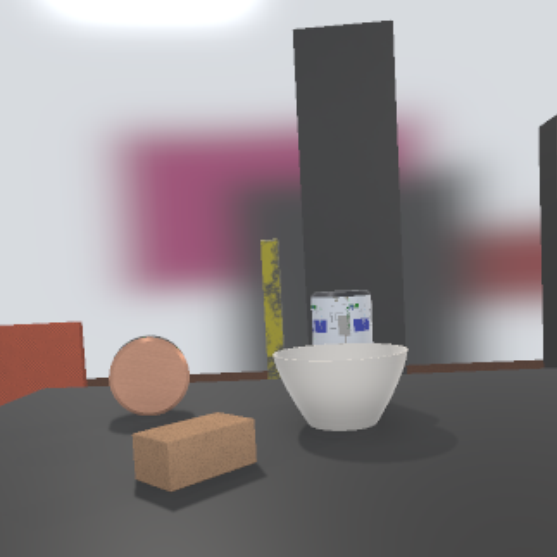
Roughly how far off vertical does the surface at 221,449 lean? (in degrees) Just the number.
0
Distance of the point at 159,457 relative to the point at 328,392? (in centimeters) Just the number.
17
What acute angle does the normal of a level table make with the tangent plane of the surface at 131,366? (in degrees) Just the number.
0
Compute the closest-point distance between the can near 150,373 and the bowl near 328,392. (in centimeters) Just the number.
11
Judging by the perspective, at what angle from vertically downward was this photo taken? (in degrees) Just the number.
90
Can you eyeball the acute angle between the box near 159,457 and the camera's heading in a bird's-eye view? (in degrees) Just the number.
44
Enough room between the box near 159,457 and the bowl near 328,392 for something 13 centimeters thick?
no
